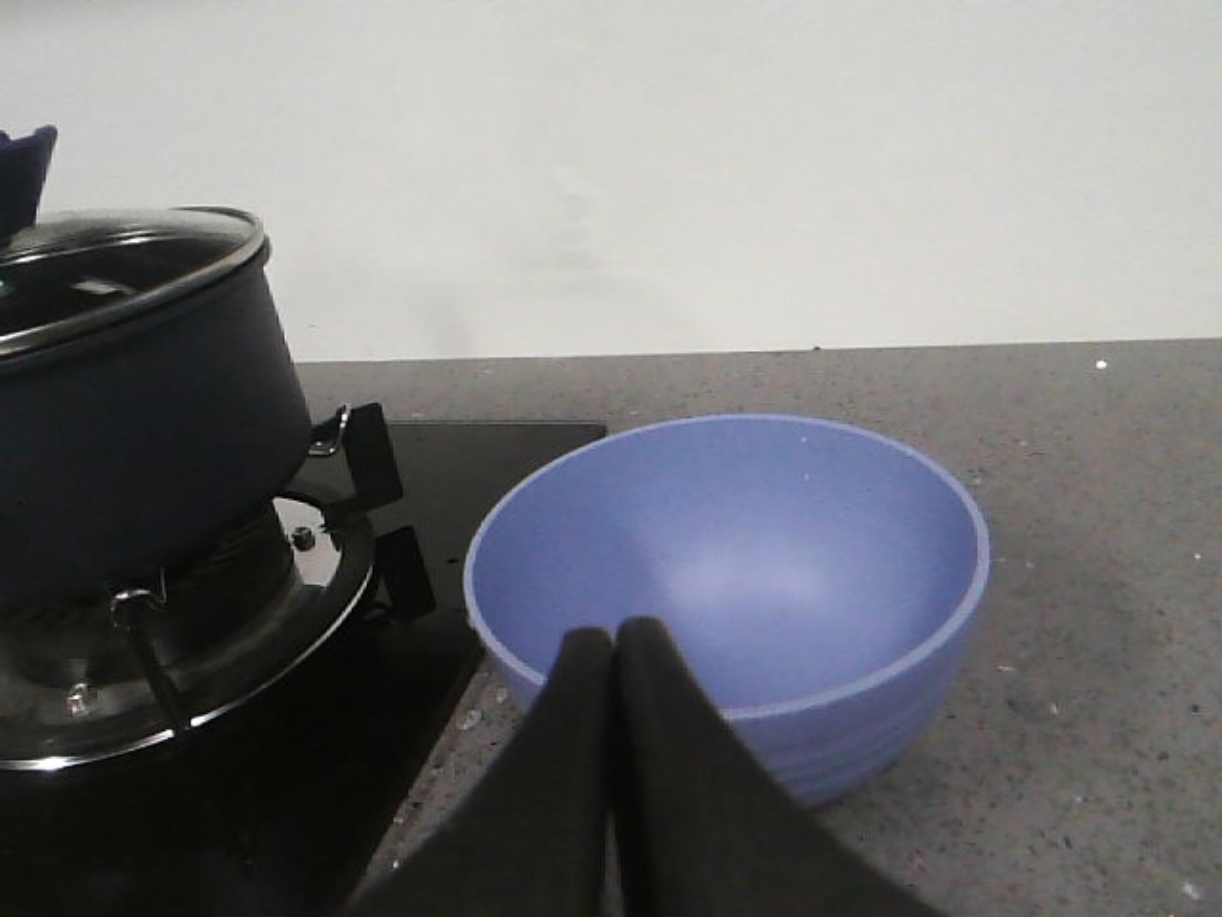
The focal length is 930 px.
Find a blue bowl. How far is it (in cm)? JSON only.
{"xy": [736, 572], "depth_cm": 34.6}
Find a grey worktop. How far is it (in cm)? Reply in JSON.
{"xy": [1110, 497], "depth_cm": 39.5}
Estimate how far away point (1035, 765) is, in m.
0.278
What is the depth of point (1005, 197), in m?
0.507
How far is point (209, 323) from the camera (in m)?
0.309
